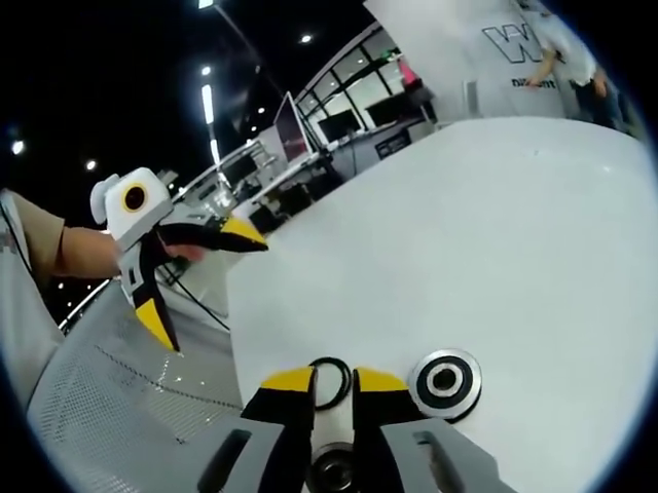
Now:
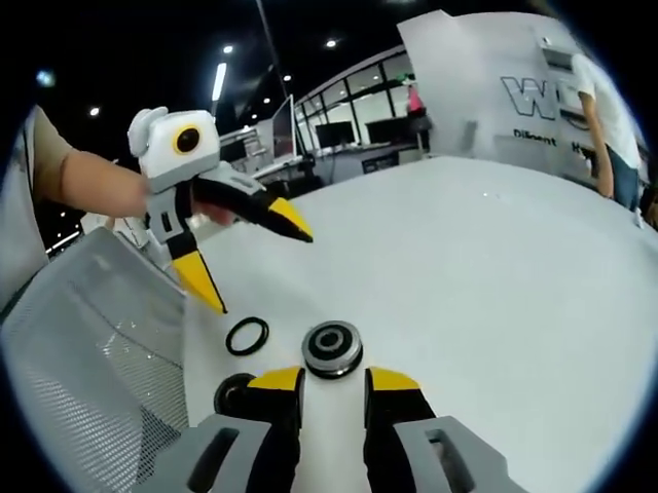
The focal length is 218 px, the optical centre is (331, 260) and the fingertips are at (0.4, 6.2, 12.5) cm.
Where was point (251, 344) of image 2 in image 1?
[335, 394]
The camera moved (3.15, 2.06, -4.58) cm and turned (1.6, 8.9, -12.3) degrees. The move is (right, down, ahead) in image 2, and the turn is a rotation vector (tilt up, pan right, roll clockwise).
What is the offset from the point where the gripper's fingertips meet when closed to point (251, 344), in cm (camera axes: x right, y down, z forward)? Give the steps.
Same point in image 1: (335, 394)
Lens distortion: too large to triangulate
Depth by eye ≈ 17.9 cm
Right of the camera ≈ -7.3 cm
Down from the camera ≈ 7.7 cm
From the fingertips = (right, down, depth) - fingertips = (-7.3, 7.7, 17.9) - (0.4, 6.2, 12.5) = (-7.7, 1.5, 5.4) cm
Between the fingers? no
